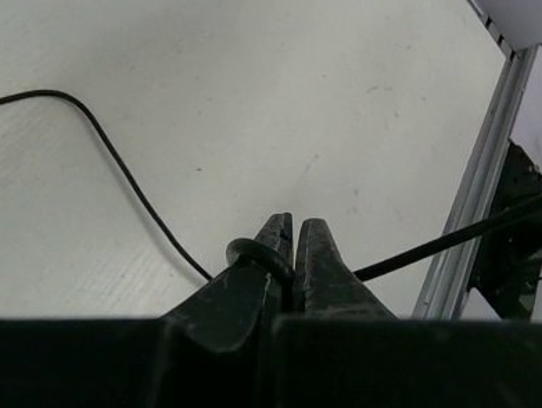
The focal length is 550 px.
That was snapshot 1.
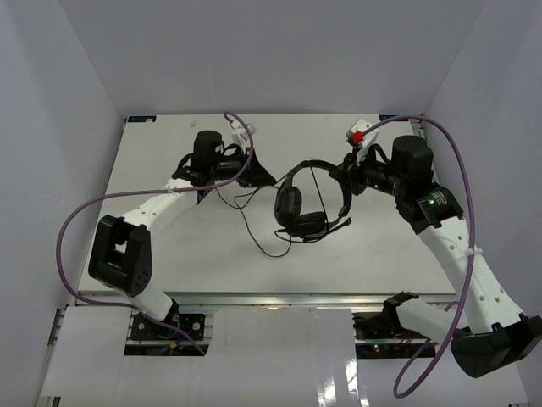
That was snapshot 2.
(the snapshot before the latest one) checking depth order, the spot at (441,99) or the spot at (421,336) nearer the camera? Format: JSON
{"result": "spot at (421,336)"}
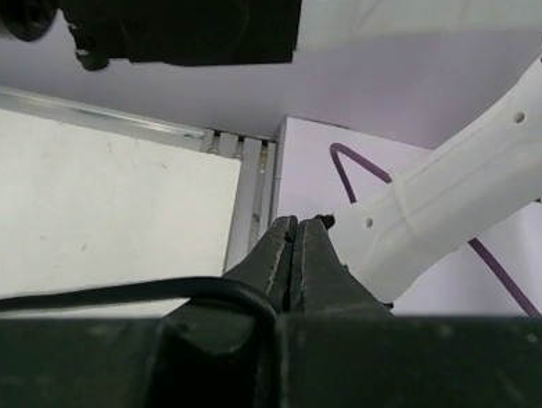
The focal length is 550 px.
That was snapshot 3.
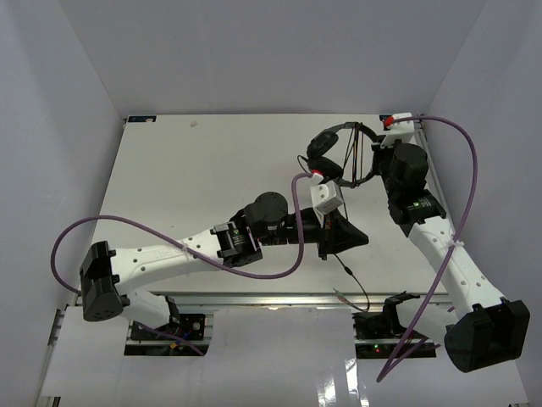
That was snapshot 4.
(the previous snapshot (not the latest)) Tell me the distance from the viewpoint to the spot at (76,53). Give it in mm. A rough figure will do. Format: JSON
{"result_mm": 177}
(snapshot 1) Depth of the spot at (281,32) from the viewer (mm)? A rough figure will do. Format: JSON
{"result_mm": 436}
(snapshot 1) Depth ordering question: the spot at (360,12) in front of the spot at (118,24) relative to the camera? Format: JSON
{"result": false}
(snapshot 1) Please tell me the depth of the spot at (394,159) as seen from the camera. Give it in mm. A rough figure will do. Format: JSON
{"result_mm": 489}
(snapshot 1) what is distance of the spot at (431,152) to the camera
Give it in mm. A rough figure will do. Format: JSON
{"result_mm": 524}
